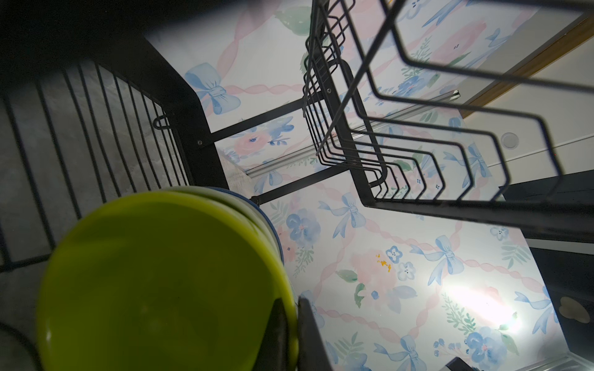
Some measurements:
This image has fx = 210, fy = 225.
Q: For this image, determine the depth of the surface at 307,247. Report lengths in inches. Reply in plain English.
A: The camera is separated from the surface at 307,247 by 32.4 inches.
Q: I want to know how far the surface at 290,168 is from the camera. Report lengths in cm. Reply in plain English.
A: Along the camera's viewing axis, the surface at 290,168 is 86.0 centimetres out.
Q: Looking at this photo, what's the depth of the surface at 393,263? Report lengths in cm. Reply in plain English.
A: The camera is separated from the surface at 393,263 by 79.5 centimetres.
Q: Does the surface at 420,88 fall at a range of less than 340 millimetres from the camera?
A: no
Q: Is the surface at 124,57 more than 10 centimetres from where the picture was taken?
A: yes
